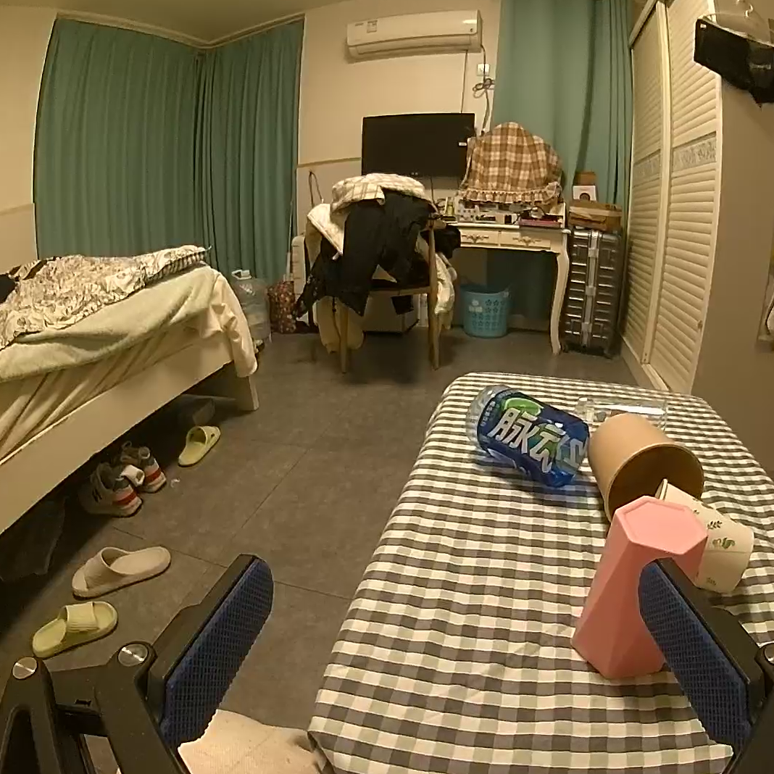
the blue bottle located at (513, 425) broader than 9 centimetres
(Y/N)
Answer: N
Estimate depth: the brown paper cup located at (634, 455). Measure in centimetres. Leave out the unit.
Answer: 30.8
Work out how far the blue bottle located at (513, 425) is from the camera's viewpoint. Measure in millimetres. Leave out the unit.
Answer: 400
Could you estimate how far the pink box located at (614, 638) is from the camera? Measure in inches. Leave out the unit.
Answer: 8.4
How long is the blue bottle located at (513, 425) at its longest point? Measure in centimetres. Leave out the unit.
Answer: 11.9
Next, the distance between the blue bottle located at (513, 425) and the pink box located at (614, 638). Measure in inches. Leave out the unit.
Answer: 8.8
